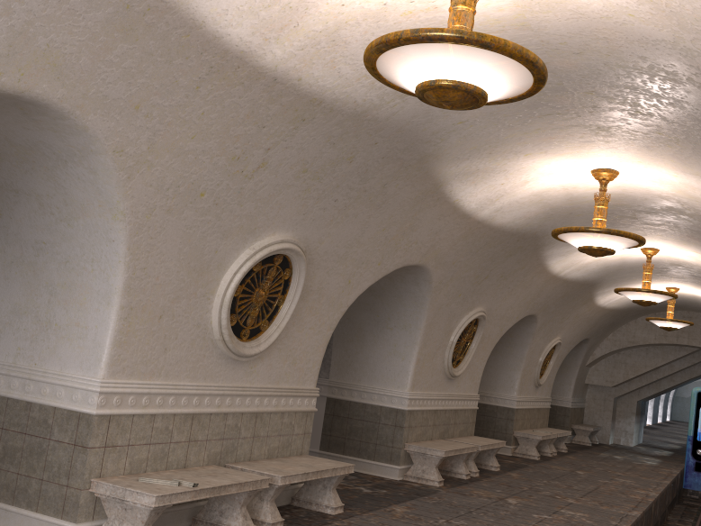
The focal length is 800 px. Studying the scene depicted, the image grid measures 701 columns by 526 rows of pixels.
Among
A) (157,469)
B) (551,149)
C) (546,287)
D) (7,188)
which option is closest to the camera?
(7,188)

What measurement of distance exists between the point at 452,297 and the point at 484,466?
3.82 m

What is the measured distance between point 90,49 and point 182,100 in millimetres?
826

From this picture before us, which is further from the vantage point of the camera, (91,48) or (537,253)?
(537,253)

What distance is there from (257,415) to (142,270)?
2.38m

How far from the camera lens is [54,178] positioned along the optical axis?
5.69 m

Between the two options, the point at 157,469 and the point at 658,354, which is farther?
the point at 658,354

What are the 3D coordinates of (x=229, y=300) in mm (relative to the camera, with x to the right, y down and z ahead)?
(-1036, 322, 6932)

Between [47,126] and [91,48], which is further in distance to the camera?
[47,126]

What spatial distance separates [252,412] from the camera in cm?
772

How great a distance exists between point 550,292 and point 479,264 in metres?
3.99

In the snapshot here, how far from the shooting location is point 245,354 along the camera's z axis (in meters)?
7.35

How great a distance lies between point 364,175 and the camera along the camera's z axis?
7.43 m

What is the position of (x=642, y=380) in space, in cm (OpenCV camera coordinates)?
(860, 347, 2313)

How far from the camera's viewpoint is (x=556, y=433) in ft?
57.3

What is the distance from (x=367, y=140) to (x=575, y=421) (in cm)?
1777

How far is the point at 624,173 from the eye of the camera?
863 centimetres

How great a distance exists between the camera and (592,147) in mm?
7869

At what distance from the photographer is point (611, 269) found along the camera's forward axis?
582 inches

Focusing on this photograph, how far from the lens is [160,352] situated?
21.3 feet

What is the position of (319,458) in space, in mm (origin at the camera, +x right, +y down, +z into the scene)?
(-334, 2090, 8530)

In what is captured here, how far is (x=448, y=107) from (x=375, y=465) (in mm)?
7896

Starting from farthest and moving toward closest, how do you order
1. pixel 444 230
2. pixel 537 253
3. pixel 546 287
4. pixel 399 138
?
pixel 546 287, pixel 537 253, pixel 444 230, pixel 399 138
